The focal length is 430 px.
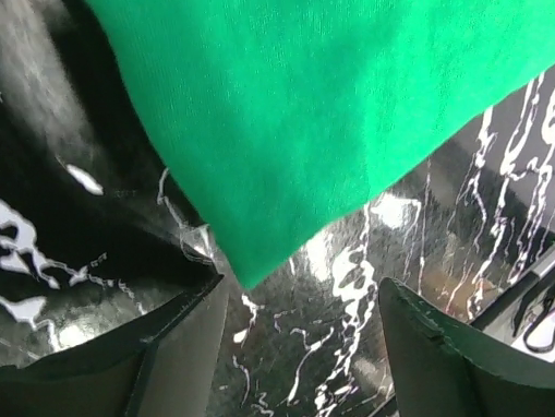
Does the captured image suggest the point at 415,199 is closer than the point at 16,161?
No

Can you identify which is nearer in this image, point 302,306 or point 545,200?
point 302,306

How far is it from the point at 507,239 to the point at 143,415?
1.024 feet

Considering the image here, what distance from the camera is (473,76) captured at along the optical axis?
0.140 meters

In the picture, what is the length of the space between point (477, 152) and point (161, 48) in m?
0.182

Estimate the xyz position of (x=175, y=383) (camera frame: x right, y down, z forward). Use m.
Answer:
(-0.023, 0.039, 0.094)

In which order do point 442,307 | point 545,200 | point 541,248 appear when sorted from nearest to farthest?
1. point 442,307
2. point 545,200
3. point 541,248

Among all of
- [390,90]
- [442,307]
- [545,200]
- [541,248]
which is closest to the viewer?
[390,90]

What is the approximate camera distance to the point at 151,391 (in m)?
0.080

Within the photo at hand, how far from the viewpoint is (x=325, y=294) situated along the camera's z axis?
0.198 m

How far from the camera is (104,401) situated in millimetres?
62

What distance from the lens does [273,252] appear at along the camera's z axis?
0.432 feet

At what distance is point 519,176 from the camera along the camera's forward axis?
0.267 m

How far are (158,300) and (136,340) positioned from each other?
56 millimetres

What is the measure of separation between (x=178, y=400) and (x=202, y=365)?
21mm

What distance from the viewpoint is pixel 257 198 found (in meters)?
0.119

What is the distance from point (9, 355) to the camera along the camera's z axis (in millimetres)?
119

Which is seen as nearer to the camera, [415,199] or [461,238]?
[415,199]

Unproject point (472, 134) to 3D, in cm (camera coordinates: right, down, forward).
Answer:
(9.7, -3.7, 20.7)

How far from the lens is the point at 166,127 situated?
9.9 centimetres

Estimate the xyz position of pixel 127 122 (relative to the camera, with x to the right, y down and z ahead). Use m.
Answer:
(-0.037, -0.021, 0.108)

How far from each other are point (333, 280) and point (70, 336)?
0.111 m

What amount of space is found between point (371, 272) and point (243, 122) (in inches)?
5.25
